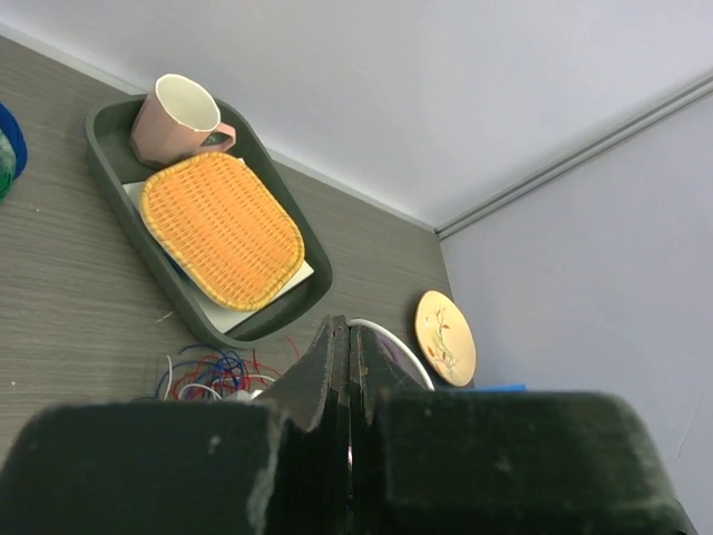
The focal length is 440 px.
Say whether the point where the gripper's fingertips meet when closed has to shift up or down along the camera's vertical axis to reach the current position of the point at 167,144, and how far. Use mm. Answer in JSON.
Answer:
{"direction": "up", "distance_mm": 173}

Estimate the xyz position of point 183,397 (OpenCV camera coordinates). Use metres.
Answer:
(-0.199, 0.145, 0.496)

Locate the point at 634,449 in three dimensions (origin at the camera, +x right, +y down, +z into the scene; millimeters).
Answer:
(20, 13, 32)

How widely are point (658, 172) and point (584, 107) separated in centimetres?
19.0

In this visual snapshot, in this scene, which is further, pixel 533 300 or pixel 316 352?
pixel 533 300

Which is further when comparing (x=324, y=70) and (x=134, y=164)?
(x=324, y=70)

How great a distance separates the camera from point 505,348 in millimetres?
968

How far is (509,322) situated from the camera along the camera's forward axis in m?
0.973

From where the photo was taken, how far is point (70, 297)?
0.455 m

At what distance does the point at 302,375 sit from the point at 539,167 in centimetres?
100.5

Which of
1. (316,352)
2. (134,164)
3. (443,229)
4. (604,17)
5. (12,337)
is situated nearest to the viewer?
(316,352)

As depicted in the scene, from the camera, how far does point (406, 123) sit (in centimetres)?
79.3

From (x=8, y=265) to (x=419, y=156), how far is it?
27.15 inches

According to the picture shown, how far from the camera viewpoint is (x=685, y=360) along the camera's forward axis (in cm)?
73.7

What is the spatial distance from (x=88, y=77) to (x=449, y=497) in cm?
71.3

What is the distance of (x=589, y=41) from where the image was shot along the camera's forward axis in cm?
69.6

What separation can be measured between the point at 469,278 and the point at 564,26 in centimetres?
56.9

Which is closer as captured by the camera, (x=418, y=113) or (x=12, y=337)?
(x=12, y=337)

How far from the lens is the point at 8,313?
1.350 ft

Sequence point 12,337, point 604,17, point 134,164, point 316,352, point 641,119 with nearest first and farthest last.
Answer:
point 316,352
point 12,337
point 134,164
point 604,17
point 641,119

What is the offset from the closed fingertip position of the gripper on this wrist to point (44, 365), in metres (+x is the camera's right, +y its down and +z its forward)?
(-0.298, 0.073, 0.266)

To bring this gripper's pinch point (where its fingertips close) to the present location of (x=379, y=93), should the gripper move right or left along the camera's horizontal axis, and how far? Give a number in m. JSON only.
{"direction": "right", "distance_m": 0.039}

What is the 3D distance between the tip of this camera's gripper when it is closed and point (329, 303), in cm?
58.0

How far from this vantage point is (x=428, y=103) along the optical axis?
75.9 cm

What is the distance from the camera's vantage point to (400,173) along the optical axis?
91.8 centimetres

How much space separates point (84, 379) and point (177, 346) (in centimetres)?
10.4

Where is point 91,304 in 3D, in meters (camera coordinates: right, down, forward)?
(-0.286, 0.037, 0.467)
